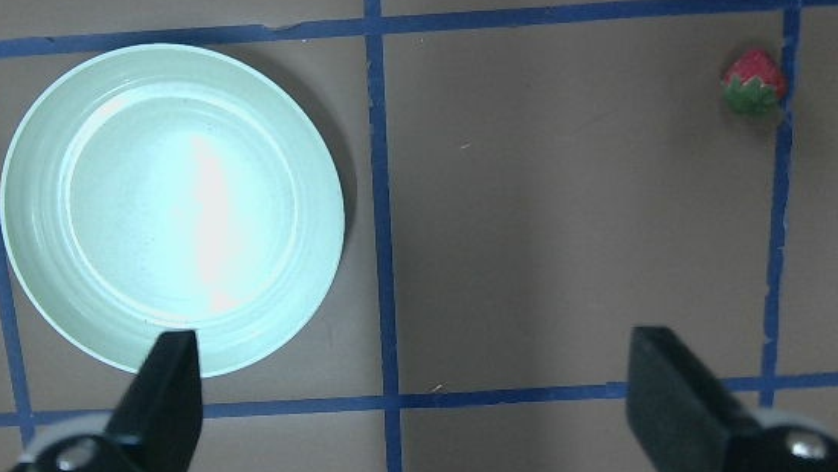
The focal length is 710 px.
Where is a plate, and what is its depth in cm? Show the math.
Pixel: (171, 196)
Opposite edges: (1, 198), (344, 219)
Size in the image = sqrt((344 - 1)**2 + (219 - 198)**2) = 344 px
Real size ~ 19.8 cm
Distance = focal length * real size / size in the image = 710 * 19.8 / 344 = 40.9 cm
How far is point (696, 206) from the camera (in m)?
0.431
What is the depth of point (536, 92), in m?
0.418
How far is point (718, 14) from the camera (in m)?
0.409
